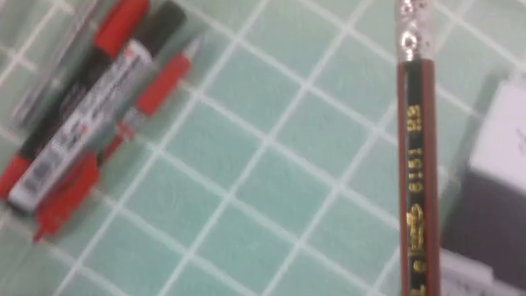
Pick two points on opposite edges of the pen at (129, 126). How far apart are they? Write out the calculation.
Actual span: about 15.0 cm
Opposite edges: (37, 231), (200, 47)
Apparent span = sqrt((200 - 37)^2 + (231 - 47)^2) = 246 px
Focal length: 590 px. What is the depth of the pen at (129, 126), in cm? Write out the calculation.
Distance = focal length * actual span / apparent span = 590 * 15.0 / 246 = 36.0 cm
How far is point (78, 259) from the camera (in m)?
0.351
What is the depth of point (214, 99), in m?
0.367
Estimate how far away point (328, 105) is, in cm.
36.7
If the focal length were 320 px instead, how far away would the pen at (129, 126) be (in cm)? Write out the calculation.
Distance = focal length * actual span / apparent span = 320 * 15.0 / 246 = 19.5 cm
